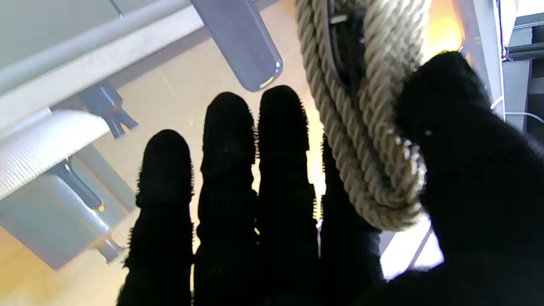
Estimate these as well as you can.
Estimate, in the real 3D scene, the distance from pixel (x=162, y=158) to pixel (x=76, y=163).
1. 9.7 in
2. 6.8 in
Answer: 1
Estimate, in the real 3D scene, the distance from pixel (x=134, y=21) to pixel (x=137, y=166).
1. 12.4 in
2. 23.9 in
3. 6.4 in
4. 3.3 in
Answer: 3
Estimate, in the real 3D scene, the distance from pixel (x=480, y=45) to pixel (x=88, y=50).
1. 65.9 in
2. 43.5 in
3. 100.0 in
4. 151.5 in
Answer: 2
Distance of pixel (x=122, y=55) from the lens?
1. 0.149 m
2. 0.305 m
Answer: 2
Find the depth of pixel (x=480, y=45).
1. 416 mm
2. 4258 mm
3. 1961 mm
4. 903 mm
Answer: 4
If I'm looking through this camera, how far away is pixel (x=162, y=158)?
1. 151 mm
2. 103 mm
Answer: 2
